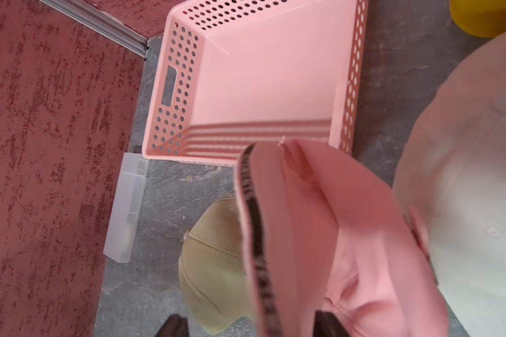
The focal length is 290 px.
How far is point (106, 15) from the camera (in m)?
0.678
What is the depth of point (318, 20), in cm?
40.3
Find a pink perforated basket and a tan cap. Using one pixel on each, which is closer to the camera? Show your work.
Pink perforated basket: pixel (259, 72), depth: about 45.6 cm
Tan cap: pixel (210, 265), depth: about 33.3 cm
Comparison: 33.3 < 45.6
Answer: tan cap
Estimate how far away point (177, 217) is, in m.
0.528
